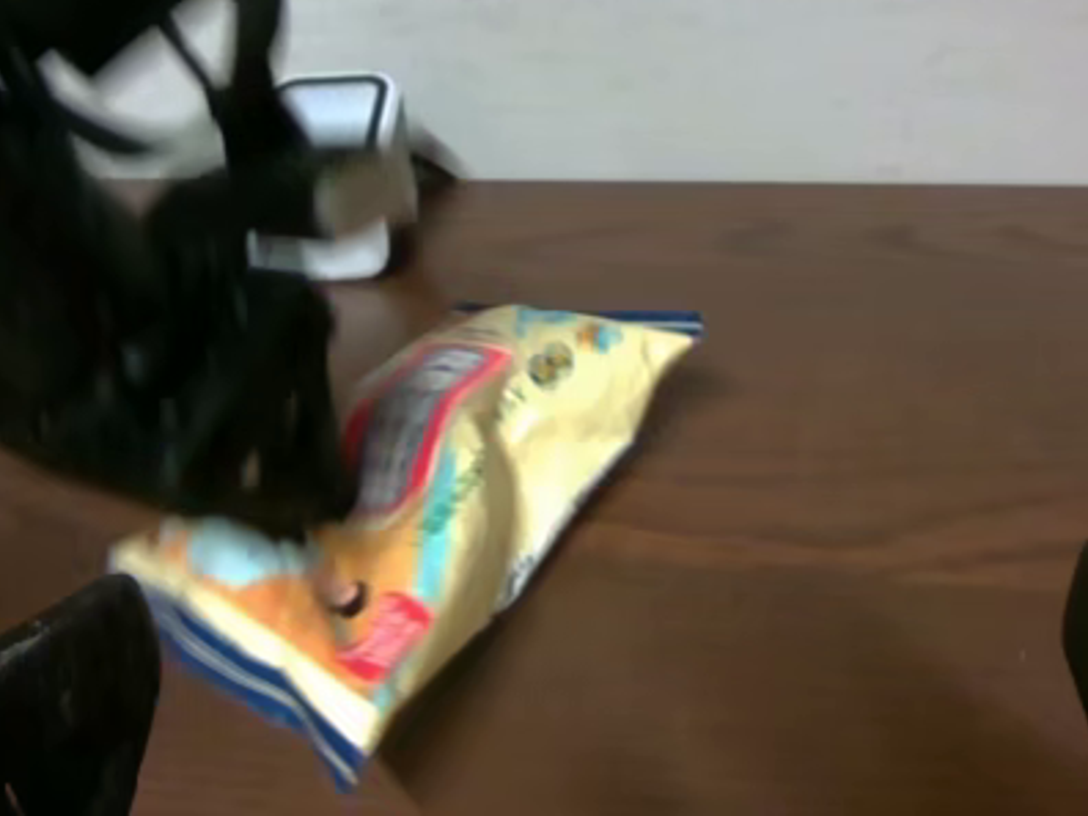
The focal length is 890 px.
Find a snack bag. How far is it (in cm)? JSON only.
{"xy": [320, 622], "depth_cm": 25.1}
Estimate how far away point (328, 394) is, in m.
0.26
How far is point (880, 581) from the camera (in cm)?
30.2
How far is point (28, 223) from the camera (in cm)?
19.0
